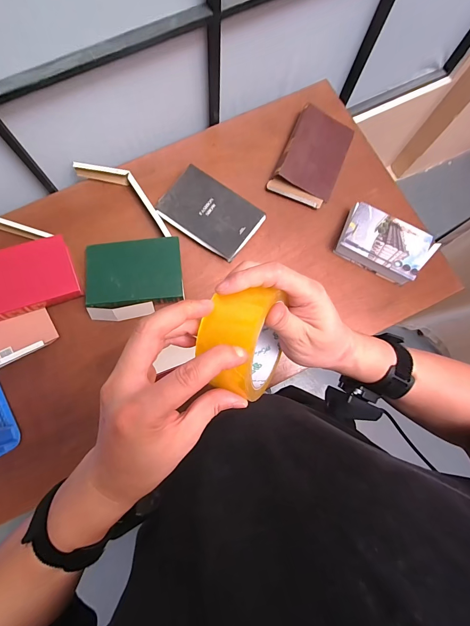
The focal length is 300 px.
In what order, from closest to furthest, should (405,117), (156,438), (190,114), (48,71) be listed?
(156,438) → (48,71) → (190,114) → (405,117)

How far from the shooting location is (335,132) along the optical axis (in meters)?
1.00

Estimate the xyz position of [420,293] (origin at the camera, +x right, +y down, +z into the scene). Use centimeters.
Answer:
(54.4, -5.5, 92.2)

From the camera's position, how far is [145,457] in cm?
19.9

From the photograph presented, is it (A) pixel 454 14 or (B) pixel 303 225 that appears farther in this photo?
(A) pixel 454 14

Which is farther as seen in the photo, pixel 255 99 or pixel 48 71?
pixel 255 99

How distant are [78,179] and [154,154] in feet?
0.85

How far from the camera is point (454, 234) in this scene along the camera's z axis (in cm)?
120.7

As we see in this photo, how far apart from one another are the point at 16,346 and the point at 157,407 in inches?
33.13

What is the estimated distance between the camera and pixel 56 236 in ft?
2.83

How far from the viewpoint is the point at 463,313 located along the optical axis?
1.78 m

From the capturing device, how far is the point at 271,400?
1.442 feet

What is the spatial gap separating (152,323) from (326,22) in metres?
1.24

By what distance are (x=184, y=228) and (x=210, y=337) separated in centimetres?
71.9

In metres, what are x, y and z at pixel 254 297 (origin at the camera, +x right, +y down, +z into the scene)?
(0.015, -0.012, 0.237)

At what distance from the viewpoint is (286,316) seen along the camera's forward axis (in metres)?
0.25

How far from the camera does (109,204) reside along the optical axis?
970 millimetres

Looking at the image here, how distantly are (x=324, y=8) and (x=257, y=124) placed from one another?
35.0 centimetres

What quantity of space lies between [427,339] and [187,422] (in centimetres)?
215.3

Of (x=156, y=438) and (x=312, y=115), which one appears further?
(x=312, y=115)

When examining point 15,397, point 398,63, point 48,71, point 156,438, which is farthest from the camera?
point 398,63

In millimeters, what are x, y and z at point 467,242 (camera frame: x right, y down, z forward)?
(1117, -336, 1538)

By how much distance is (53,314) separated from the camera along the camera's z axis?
834 millimetres
